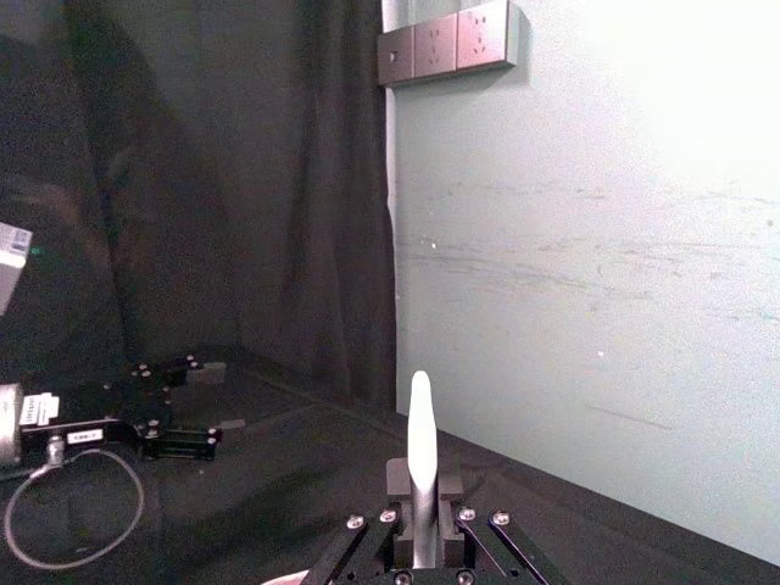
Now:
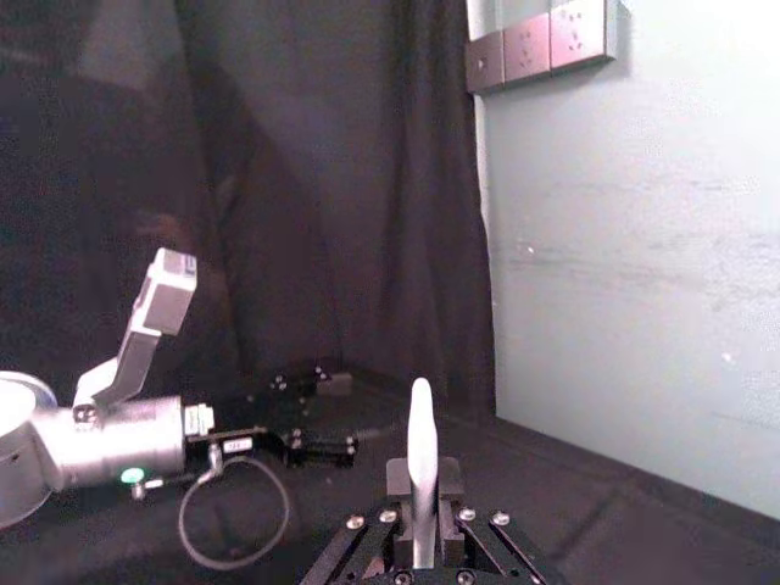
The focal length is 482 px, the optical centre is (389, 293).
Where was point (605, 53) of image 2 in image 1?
[505, 59]
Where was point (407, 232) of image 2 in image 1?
[313, 220]
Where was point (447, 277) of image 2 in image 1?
[352, 268]
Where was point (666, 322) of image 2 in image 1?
[551, 320]
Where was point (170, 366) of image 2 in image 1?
[40, 349]
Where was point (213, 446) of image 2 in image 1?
[55, 437]
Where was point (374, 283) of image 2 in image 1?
[276, 270]
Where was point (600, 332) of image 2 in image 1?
[493, 328]
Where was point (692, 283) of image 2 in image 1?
[575, 284]
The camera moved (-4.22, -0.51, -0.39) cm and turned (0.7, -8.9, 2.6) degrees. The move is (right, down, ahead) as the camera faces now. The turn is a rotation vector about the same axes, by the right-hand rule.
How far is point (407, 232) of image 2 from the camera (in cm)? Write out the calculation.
Match in image 1: (313, 220)
Lens distortion: small
With the camera's turn undone = (313, 220) rotated by (-0.7, 8.9, -2.6) degrees = (385, 229)
Parallax in x = 385 - 407 = -22 px
Pixels from centre = 385 - 389 = -4 px
Depth = (focal length * move right - pixels from centre * move ahead) / parallax = (482 * (-4.22) - (-4) * (-0.39)) / (-22) = (-2034.04 - 1.56) / (-22) = -2035.6 / (-22) = 92.5 cm
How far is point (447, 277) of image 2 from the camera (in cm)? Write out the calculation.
Match in image 1: (352, 268)
Lens distortion: small
With the camera's turn undone = (352, 268) rotated by (-0.7, 8.9, -2.6) degrees = (426, 274)
Parallax in x = 426 - 447 = -21 px
Pixels from centre = 426 - 389 = 37 px
Depth = (focal length * move right - pixels from centre * move ahead) / parallax = (482 * (-4.22) - 37 * (-0.39)) / (-21) = (-2034.04 - (-14.43)) / (-21) = -2019.61 / (-21) = 96.2 cm
